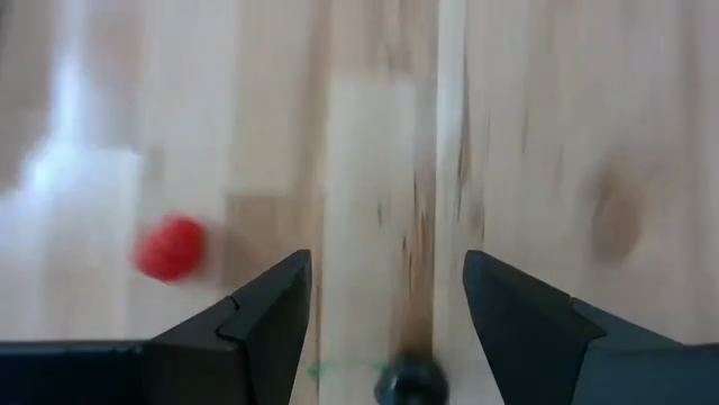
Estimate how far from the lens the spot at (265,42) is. 16 cm
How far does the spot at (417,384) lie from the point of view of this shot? 12 cm
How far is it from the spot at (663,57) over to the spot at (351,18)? 12 cm
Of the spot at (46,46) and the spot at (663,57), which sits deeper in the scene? The spot at (46,46)
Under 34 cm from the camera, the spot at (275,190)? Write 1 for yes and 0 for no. 1
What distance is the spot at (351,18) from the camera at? 15 cm
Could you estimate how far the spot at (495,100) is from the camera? 14 cm
